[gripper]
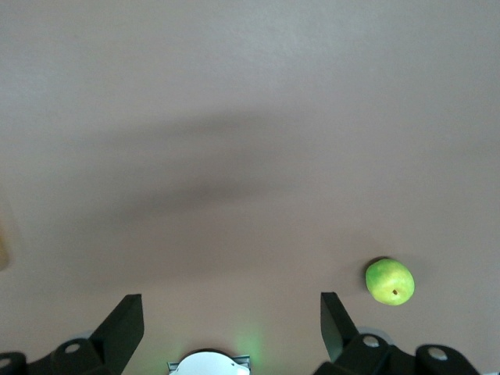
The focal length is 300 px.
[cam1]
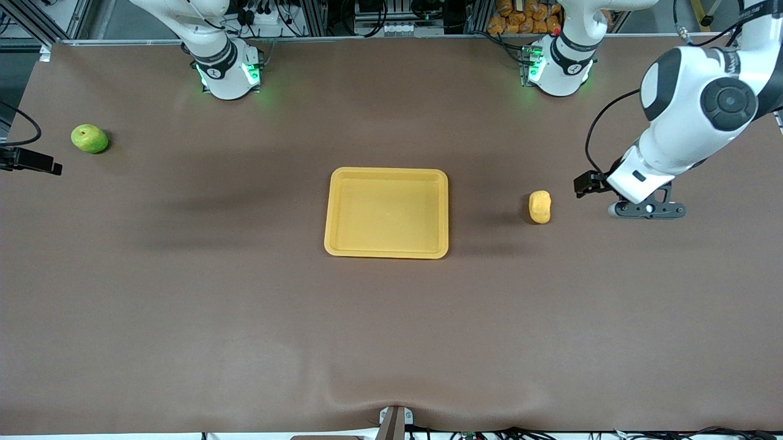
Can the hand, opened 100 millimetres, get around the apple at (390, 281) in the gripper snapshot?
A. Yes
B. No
A. Yes

